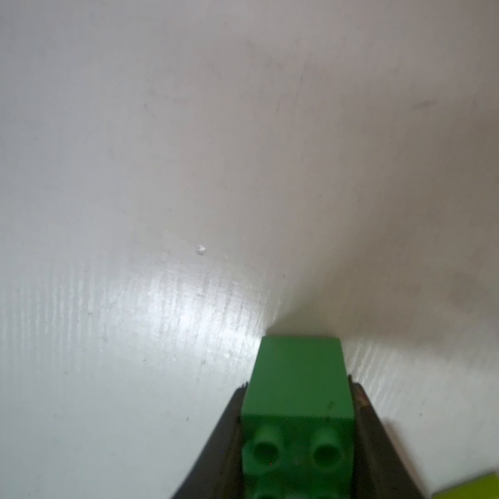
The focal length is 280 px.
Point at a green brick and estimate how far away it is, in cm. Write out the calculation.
Position in the image: (298, 413)
Endpoints: (241, 417), (354, 417)
Span in pixels = 354 − 241 = 113 px
Physical span ≈ 3.1 cm
Distance from the camera = focal length × physical span / span in pixels = 280 × 3.1 / 113 = 7.7 cm
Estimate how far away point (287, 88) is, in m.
0.101
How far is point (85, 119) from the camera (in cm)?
10.2
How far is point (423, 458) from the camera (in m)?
0.139
